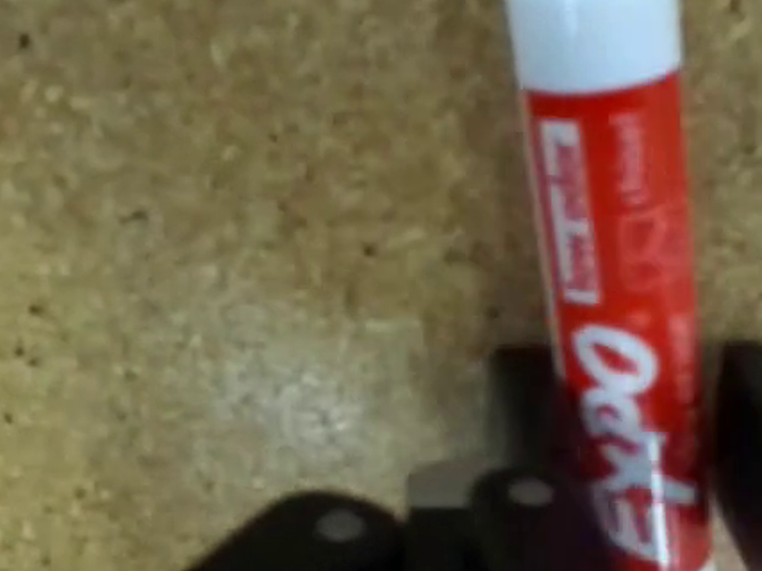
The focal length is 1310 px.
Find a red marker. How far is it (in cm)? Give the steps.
Position in the image: (607, 222)
Edges: (548, 312), (696, 303)
Size in pixels = sqrt((696 - 548)^2 + (312 - 303)^2) = 148 px
Actual size: about 1.7 cm
Depth = focal length * actual size / size in pixels = 1310 * 1.7 / 148 = 15.0 cm
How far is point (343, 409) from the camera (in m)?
0.17
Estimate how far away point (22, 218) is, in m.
0.16
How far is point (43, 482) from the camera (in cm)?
18.0
